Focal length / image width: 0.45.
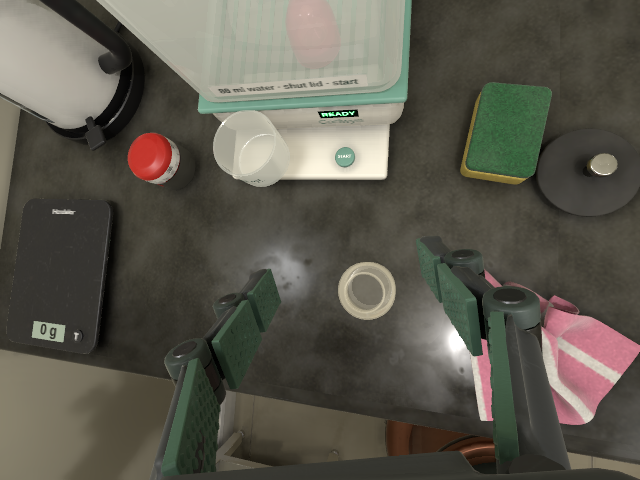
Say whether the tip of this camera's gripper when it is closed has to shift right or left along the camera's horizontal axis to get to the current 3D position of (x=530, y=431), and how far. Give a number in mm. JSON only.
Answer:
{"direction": "right", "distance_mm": 28}

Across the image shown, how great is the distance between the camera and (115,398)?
28.58 inches

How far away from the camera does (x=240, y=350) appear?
133 millimetres

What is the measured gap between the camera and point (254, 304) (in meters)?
0.158

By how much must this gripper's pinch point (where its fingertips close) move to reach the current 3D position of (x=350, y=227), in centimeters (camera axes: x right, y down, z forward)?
(2.4, -4.0, 20.1)

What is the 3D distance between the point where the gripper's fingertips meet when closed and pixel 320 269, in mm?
206

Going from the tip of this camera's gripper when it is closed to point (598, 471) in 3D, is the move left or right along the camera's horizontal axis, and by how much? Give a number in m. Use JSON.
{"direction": "right", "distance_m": 0.019}

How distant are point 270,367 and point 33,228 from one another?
42.6 centimetres

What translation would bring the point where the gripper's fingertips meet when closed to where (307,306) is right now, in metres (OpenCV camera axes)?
(-0.029, 0.058, 0.205)

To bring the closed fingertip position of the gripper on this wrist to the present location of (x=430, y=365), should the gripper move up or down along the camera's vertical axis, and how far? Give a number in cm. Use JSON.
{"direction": "down", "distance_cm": 11.5}

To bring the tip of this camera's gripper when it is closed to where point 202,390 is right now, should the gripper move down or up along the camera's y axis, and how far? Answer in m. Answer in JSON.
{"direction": "down", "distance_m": 0.026}

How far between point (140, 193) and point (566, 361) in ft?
1.861

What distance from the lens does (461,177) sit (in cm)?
34.5

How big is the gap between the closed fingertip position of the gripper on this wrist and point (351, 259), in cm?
19.9

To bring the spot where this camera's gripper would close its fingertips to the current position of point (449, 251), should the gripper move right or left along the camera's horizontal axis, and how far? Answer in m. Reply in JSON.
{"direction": "right", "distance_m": 0.049}

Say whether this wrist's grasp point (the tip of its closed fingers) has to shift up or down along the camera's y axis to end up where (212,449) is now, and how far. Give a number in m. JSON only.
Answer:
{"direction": "down", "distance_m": 0.040}

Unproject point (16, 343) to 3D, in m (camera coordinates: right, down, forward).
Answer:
(-0.477, 0.163, 0.473)

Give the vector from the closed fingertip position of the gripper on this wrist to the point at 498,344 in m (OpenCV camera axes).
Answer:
(0.034, 0.003, -0.088)

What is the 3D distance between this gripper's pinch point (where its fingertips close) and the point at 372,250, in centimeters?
19.9

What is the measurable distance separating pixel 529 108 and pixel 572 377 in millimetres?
275
